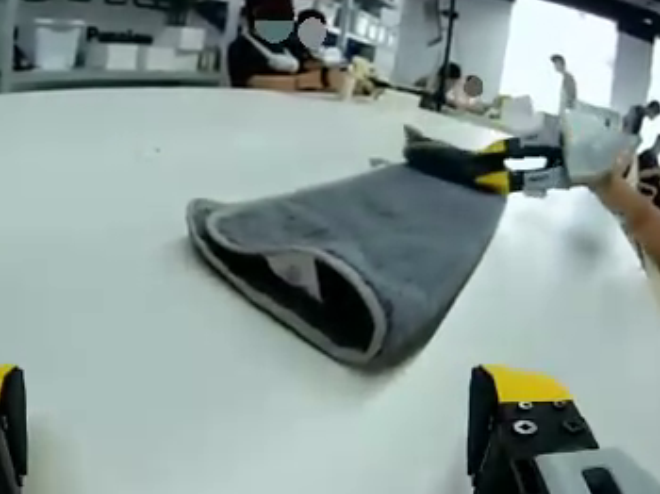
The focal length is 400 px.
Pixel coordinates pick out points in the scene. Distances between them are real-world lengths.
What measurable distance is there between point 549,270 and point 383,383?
0.26 meters

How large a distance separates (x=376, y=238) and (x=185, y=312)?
147mm

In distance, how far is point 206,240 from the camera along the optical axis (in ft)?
0.74

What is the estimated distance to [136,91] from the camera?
898 mm

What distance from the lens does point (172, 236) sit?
10.26 inches

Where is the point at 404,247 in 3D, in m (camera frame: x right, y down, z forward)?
(0.054, 0.001, 0.284)

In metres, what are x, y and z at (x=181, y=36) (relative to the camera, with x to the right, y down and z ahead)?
(-0.892, -1.319, 2.136)

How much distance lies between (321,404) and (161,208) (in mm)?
212

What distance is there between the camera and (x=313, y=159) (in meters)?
0.53

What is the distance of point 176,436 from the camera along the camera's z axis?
0.13m

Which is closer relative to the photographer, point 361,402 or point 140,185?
point 361,402

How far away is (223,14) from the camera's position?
2710 millimetres

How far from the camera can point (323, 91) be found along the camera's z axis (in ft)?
4.92

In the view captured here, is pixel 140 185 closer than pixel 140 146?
Yes

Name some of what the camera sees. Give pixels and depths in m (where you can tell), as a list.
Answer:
- person [266,48]: 1.579 m
- white table [12,217]: 0.221 m
- grey towel [361,246]

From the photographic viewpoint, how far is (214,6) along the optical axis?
2640mm

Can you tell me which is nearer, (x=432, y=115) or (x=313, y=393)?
(x=313, y=393)

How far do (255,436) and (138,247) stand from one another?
154 millimetres
